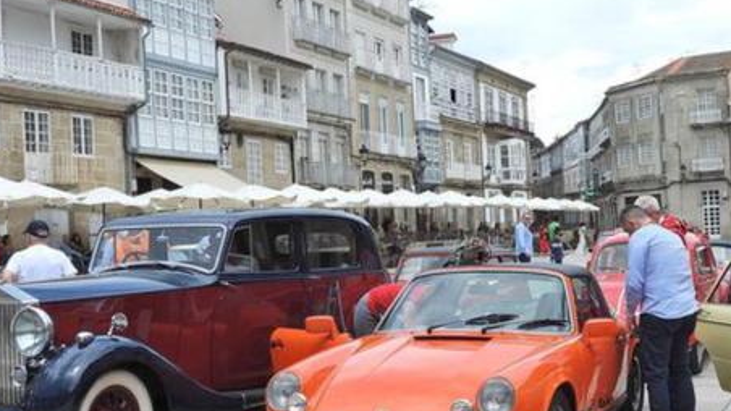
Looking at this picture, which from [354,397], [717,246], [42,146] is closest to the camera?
[354,397]

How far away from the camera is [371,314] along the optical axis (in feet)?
31.8

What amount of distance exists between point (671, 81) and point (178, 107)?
42.6m

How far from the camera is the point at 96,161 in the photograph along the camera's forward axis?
31383 millimetres

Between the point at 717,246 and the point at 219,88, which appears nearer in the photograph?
the point at 717,246

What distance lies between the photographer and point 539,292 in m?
7.24

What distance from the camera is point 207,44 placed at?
1458 inches

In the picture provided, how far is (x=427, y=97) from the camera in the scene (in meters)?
56.4

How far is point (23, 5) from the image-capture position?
2989 cm

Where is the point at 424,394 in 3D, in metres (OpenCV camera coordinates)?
(0.34, 1.10, 5.91)

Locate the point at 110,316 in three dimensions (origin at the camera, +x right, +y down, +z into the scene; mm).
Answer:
(-1800, 796, 7535)

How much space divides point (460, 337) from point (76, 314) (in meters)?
2.67

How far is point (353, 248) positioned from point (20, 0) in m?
21.8

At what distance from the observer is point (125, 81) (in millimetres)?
32171

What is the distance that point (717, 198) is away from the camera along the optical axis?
6674 centimetres

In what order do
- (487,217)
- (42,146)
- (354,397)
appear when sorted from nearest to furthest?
(354,397), (42,146), (487,217)

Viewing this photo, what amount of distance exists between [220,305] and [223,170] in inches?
1141

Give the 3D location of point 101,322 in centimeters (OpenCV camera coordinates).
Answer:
(-185, 84, 748)

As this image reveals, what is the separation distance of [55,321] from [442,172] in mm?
50993

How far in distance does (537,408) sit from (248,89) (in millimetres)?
34162

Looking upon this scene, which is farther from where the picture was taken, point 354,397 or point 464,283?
point 464,283

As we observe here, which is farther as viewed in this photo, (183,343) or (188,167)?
(188,167)

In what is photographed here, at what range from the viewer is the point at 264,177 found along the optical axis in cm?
4016
